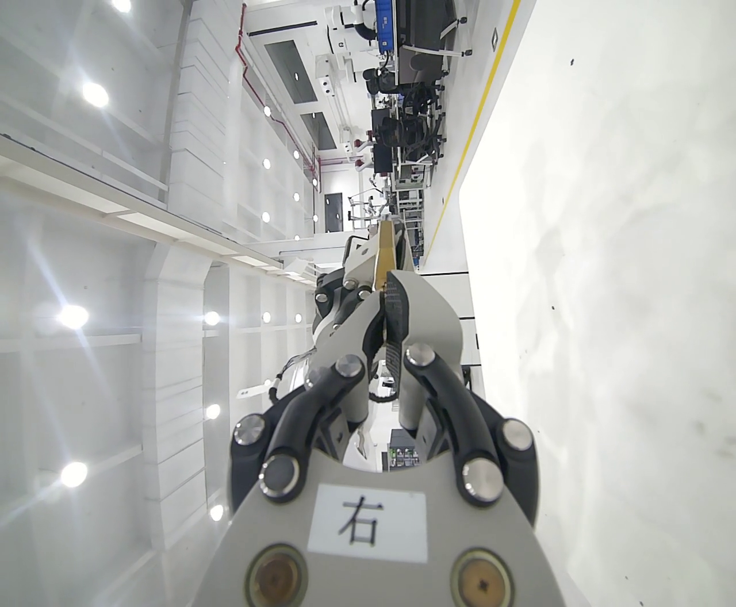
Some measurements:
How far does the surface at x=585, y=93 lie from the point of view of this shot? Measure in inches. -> 7.8 inches
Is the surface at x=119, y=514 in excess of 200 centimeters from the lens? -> Yes
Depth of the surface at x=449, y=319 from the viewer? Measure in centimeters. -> 10.2 centimeters
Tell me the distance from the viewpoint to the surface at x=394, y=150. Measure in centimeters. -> 448.4 centimeters
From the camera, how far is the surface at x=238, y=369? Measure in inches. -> 172.5 inches
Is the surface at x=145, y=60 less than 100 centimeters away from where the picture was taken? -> No
